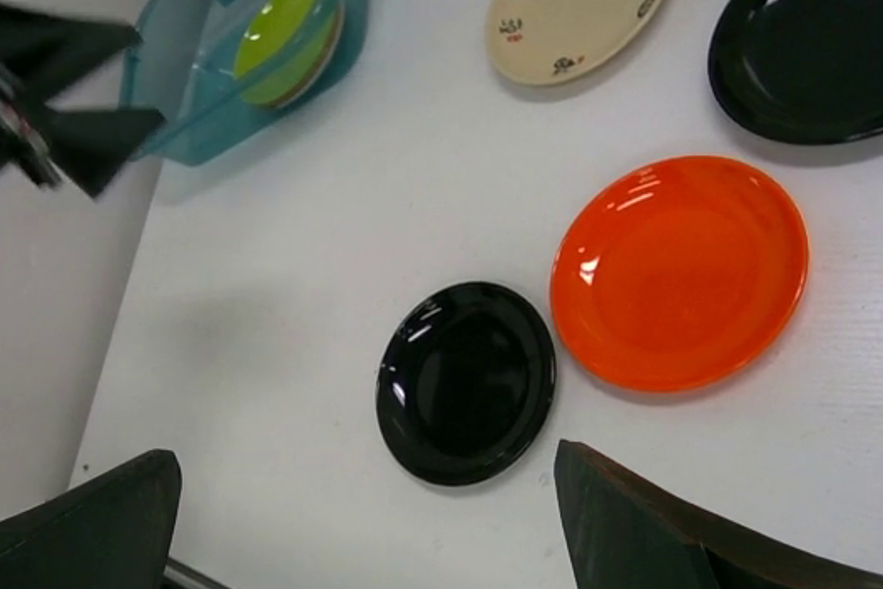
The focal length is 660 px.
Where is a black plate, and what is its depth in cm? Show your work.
Location: (470, 365)
Opposite edges: (465, 283), (465, 484)
Size in pixels = 484 - 283 = 201 px
Actual size ≈ 14.8 cm
Depth = focal length * actual size / size in pixels = 660 * 14.8 / 201 = 48.6 cm
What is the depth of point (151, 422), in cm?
74.2
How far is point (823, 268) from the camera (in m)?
0.36
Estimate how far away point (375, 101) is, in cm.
63.0
